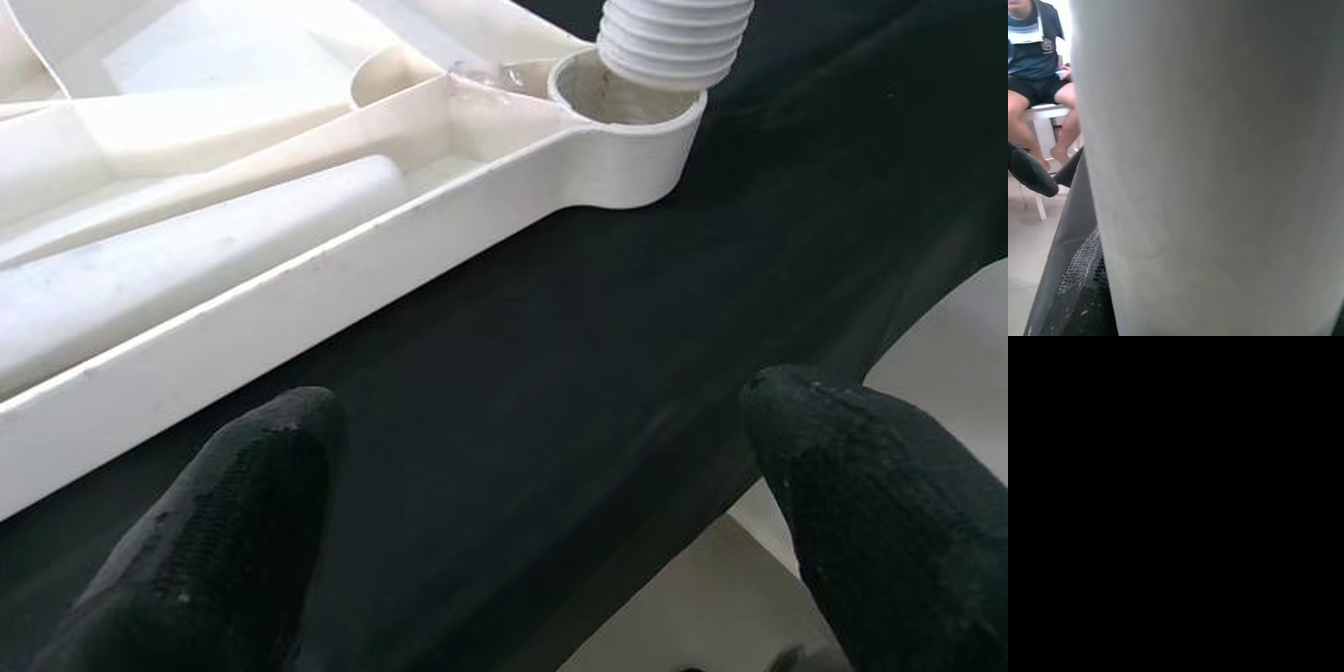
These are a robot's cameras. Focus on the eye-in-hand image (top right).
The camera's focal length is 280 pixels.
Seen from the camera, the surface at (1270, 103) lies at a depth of 46 mm.
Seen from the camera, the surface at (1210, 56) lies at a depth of 45 mm.
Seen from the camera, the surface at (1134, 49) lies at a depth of 47 mm.
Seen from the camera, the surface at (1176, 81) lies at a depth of 46 mm.
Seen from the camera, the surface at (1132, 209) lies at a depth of 58 mm.
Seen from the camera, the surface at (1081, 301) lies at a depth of 61 mm.
